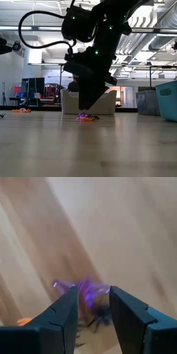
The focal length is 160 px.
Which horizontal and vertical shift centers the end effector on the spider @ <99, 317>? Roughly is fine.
Right: 0 inches and down: 1 inch.
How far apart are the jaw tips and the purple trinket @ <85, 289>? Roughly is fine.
About 1 inch.
